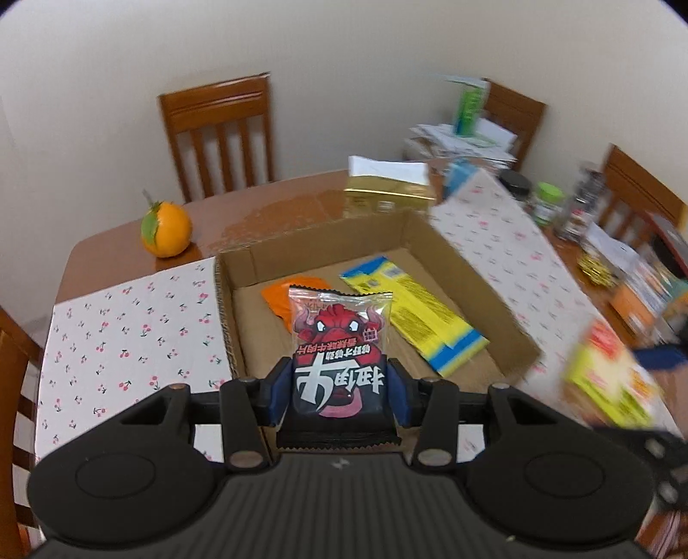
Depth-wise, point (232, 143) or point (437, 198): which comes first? Point (437, 198).
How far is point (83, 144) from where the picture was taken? 0.782 m.
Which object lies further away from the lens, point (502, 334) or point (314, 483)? Point (502, 334).
